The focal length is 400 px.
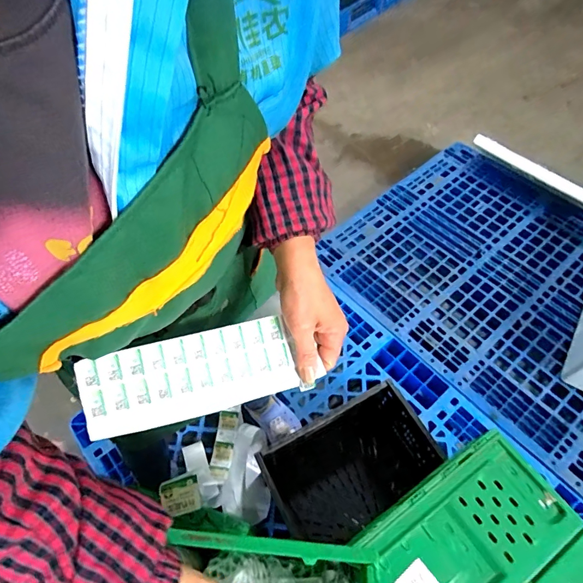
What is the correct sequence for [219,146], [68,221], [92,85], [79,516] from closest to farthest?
[92,85] < [68,221] < [219,146] < [79,516]

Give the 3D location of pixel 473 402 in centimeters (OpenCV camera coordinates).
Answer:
(52.5, 32.4, 119.1)

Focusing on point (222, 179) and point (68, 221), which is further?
point (222, 179)

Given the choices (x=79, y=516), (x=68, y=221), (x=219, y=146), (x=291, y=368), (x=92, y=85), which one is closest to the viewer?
(x=92, y=85)

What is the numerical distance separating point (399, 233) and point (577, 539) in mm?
1038

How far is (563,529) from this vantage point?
0.68 m

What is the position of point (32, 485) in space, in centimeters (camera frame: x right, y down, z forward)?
(-18.6, 13.9, 28.0)

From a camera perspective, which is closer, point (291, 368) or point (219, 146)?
point (219, 146)

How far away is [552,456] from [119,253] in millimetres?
1271

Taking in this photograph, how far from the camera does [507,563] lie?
660mm

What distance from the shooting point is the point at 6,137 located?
163 mm

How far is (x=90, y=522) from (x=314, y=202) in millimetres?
337

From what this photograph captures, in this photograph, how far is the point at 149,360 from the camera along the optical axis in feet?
1.24

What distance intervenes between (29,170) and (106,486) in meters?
0.27

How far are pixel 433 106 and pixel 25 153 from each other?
2.30 m

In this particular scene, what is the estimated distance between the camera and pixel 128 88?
0.547 ft

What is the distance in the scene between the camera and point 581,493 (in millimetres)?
1059

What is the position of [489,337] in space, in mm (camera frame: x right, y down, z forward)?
(612, 142, 1277)

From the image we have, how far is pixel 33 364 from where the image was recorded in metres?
0.26

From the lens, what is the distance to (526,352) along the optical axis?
4.090ft

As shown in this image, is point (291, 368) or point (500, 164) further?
point (500, 164)

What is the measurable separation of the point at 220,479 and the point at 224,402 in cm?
81.2

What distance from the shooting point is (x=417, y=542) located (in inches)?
26.86
